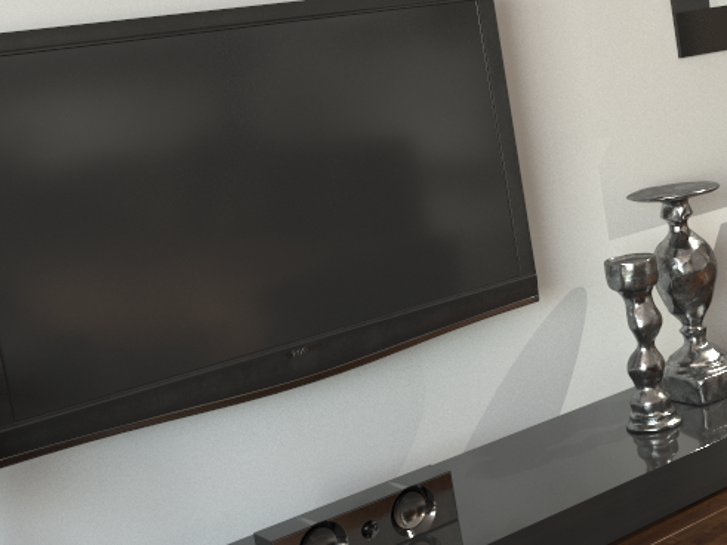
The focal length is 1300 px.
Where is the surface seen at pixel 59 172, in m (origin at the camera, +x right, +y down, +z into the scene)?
(-0.49, -0.17, 2.32)

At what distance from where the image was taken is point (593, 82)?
302 centimetres

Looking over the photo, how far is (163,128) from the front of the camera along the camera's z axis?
240cm

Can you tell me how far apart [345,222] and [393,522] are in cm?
57

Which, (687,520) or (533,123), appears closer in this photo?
(687,520)

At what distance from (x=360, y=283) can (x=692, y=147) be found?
3.46 feet

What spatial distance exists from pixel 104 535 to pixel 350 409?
0.51m

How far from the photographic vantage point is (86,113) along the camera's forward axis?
2.34 m

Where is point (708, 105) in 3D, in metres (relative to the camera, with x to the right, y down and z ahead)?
(0.86, -0.42, 3.20)

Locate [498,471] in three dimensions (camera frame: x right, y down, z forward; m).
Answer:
(0.28, 0.41, 2.73)

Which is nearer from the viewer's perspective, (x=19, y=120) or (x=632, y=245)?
(x=19, y=120)

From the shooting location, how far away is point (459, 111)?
2684 millimetres

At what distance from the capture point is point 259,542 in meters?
2.38

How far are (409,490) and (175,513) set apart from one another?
1.46 feet

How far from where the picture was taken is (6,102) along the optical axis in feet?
7.46

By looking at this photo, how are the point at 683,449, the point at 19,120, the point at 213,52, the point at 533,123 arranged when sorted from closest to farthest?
the point at 19,120, the point at 213,52, the point at 683,449, the point at 533,123

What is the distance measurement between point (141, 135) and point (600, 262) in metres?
1.17

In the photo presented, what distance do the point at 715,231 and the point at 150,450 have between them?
4.88 ft

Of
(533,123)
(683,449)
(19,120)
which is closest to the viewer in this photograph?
(19,120)

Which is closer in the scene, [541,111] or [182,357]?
[182,357]

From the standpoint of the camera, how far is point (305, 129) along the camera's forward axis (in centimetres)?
253

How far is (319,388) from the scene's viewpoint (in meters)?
2.73

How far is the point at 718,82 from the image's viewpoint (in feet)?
10.5
